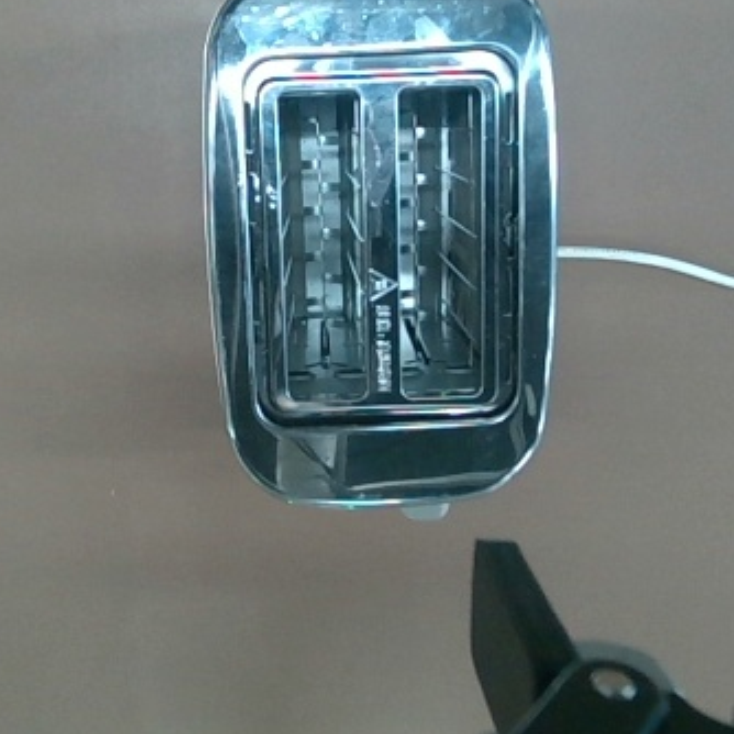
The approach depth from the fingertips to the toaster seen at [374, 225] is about 8.7 inches.
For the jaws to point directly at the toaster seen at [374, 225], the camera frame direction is up.
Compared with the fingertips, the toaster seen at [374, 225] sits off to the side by 2.0 inches right.
